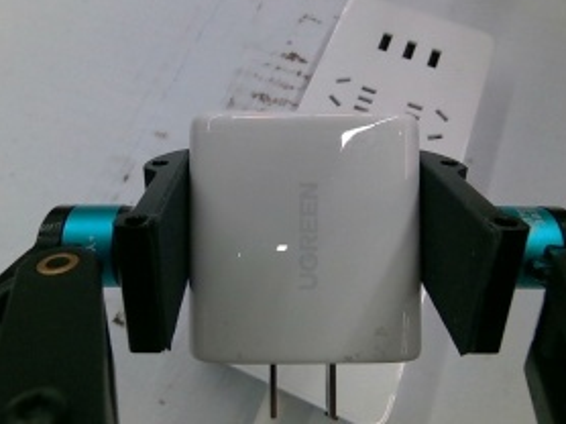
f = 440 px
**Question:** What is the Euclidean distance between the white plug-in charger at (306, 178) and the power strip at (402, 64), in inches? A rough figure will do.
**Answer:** 7 inches

